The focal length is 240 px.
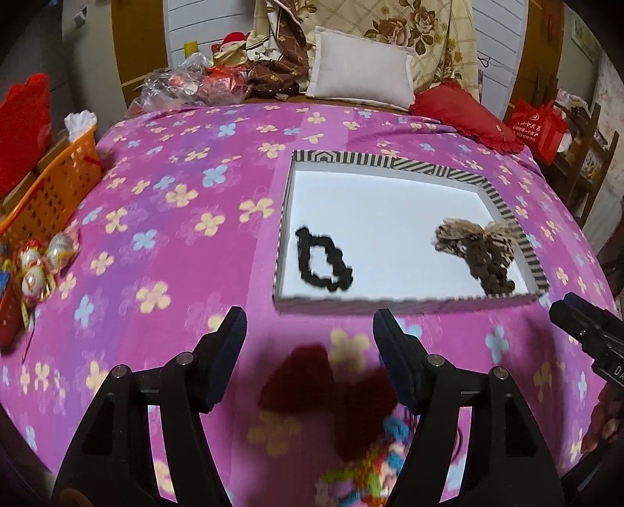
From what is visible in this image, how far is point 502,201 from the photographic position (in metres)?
0.28

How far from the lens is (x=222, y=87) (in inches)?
24.93

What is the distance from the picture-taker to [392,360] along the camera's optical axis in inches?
3.33

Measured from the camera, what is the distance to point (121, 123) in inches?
19.66

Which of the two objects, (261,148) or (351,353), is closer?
(351,353)

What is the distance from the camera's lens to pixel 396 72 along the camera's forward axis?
68.1cm

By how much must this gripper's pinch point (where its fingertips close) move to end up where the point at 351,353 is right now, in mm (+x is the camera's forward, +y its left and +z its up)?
(57, -36, -47)

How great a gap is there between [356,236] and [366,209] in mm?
50

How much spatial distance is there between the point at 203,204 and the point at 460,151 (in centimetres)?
57.1

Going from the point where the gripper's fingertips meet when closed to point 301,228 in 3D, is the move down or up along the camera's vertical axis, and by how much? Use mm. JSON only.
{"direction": "up", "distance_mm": 63}

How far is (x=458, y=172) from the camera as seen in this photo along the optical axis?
1.050 feet

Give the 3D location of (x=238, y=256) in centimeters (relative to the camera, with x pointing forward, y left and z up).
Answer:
(24.5, 7.4, -0.2)

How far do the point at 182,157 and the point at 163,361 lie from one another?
36.3 cm

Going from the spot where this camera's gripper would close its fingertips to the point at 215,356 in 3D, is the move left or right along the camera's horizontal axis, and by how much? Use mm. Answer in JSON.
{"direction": "left", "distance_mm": 33}

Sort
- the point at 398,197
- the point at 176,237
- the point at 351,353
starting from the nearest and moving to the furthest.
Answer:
the point at 351,353 → the point at 176,237 → the point at 398,197

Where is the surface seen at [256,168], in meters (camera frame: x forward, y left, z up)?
(0.344, 0.080, 0.132)

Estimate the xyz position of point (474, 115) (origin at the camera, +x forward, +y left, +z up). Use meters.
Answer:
(0.545, -0.542, 0.457)

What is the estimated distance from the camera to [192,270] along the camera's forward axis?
232 mm

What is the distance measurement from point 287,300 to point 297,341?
4.0 centimetres

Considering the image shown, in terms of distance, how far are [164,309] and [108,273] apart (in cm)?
11.1

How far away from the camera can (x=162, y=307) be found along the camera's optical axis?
203 millimetres

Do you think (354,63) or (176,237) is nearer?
(176,237)

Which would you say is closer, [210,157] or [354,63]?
[210,157]

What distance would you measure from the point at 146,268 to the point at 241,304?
128 millimetres

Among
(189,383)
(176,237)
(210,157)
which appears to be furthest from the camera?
(210,157)

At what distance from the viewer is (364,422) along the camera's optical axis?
150 mm

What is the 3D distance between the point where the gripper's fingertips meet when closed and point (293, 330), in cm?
7.5
